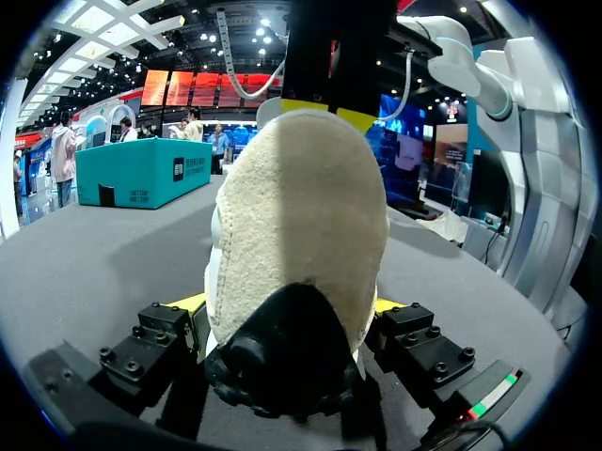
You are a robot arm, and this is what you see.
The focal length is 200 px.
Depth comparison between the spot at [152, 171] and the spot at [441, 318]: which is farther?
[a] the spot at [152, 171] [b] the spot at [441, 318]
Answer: [a]
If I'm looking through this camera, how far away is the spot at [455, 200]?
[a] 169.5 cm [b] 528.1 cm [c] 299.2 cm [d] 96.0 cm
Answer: [a]
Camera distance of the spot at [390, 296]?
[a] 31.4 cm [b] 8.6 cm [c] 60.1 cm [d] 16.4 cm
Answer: [d]
